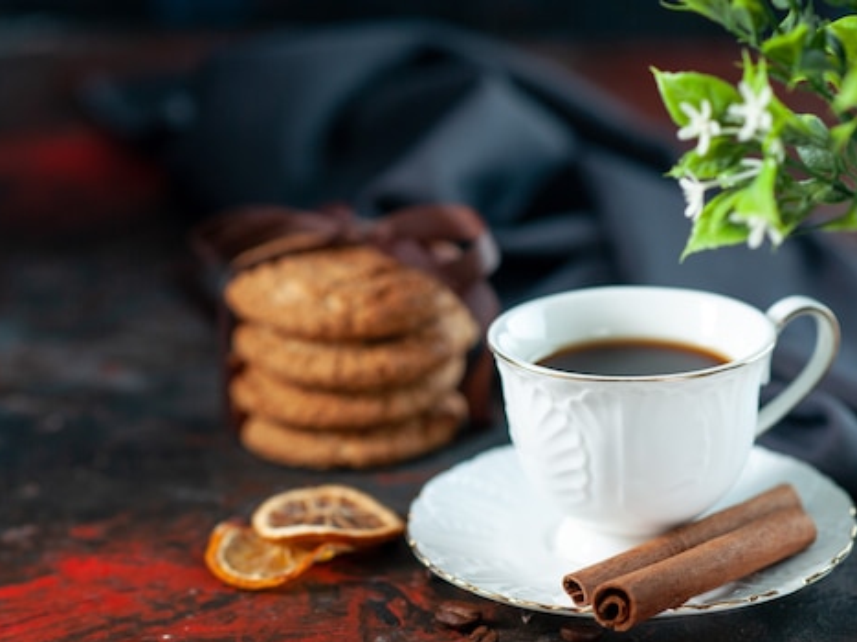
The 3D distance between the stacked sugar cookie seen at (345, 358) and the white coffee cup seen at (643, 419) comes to 16.4 centimetres.
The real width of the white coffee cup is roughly 7.8 centimetres.
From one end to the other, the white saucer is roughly 14.5 centimetres.
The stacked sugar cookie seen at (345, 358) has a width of 8.8 centimetres.
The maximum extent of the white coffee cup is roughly 10.9 centimetres.
